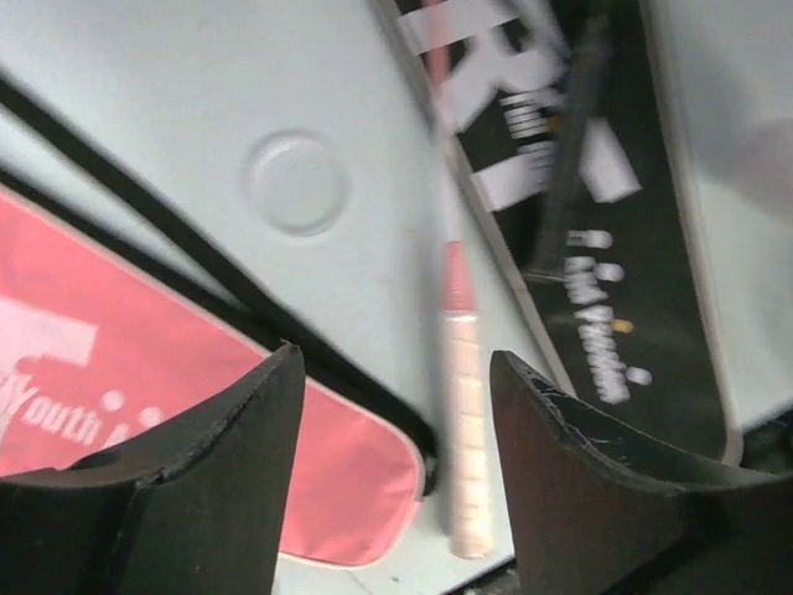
Is the target, the pink cover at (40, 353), left or right of where the fingers are?
=> left
How far ahead of the fingertips, along the approach axis, is the pink cover? [inches]
=> approx. 3.6 inches
